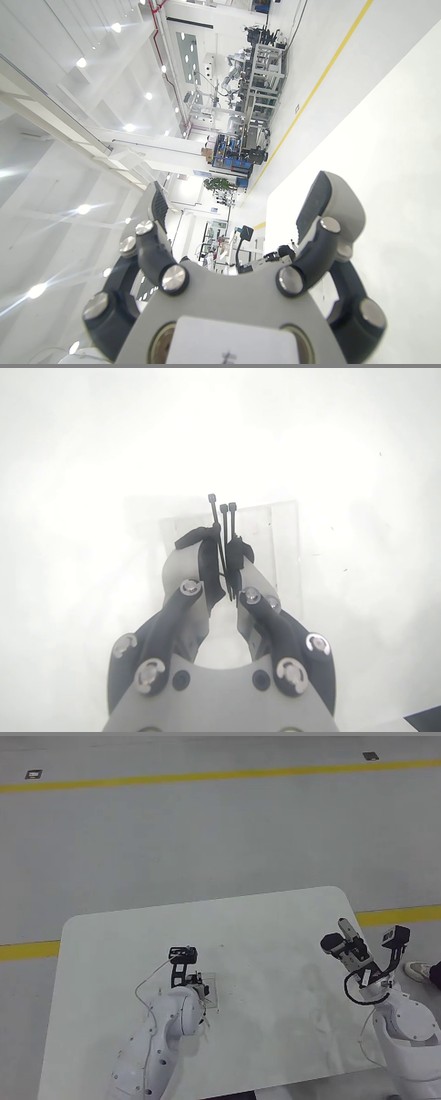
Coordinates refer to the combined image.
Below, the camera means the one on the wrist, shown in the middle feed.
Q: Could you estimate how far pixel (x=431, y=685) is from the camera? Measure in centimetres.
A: approx. 23.6 centimetres
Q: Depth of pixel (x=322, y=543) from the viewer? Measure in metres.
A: approx. 0.179 metres
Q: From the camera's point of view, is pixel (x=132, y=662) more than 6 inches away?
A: no
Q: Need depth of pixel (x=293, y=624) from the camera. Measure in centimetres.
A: approx. 8.3 centimetres
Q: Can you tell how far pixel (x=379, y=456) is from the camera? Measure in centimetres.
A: approx. 16.7 centimetres
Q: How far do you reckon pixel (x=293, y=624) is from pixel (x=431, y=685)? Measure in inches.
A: approx. 12.5 inches
